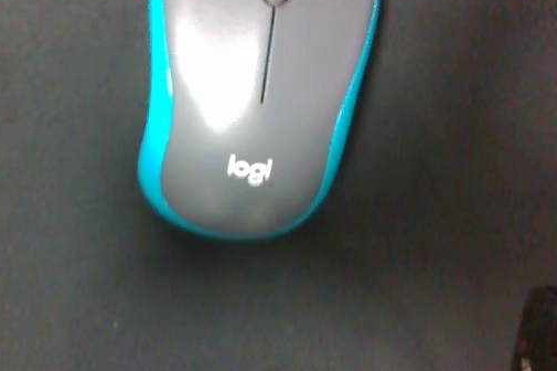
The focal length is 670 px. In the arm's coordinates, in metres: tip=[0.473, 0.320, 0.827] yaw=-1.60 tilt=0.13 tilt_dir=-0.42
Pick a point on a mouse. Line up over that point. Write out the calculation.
Mouse: at (264, 1)
Where the gripper would land: (202, 187)
Gap right in the image ~ 0.014 m
Gap up in the image ~ 0.059 m
Image right, in the arm's axes = (cos(yaw), sin(yaw)) = (cos(-1.60), sin(-1.60)) = (-0.029, -1.000)
Image up, in the arm's axes = (-sin(yaw), cos(yaw)) = (1.000, -0.029)
Move = gap right * image right + gap up * image up = 0.014 * (-0.029, -1.000) + 0.059 * (1.000, -0.029) = (0.059, -0.016) m
New position = tip + move = (0.473, 0.320) + (0.059, -0.016) = (0.532, 0.304) m
Distance to move = sqrt(0.059**2 + (-0.016)**2) = 0.061 m
Lined up to begin with (within 0.02 m)? 0.061 >= 0.02, so no
